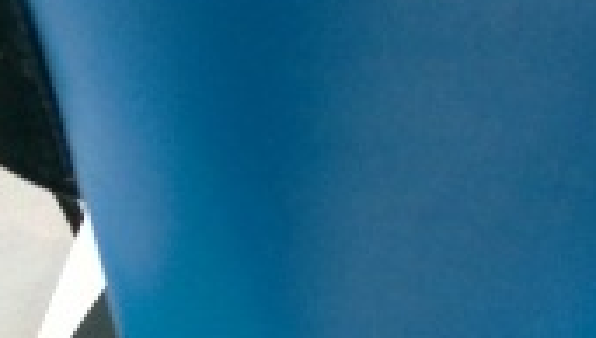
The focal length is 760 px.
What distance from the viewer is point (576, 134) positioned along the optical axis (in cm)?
4.0

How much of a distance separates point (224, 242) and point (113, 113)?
0.010 meters

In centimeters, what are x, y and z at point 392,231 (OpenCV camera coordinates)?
(0.6, 0.4, 4.4)

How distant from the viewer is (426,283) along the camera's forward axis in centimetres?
4.6

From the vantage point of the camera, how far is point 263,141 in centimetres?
4.2

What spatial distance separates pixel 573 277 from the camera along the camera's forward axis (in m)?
0.045

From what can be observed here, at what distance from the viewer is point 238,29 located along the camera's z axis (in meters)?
0.039

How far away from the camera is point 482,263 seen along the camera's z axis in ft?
0.148

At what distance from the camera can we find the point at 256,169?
0.143ft

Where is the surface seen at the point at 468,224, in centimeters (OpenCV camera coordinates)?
(1.0, 0.3, 4.4)

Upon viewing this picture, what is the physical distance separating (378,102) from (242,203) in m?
0.011

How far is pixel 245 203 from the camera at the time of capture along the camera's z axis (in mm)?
45

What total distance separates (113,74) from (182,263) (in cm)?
1.3

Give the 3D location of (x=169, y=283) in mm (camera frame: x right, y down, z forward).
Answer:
(-9, 8, 52)

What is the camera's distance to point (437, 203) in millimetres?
43
